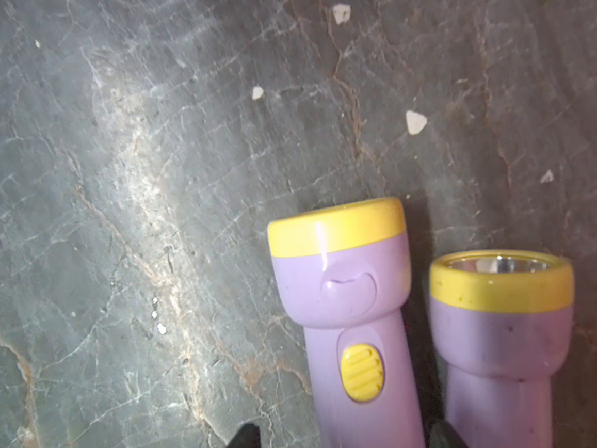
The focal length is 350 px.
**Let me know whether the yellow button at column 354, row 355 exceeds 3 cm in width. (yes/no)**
No

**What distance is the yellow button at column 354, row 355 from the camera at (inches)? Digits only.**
4.1

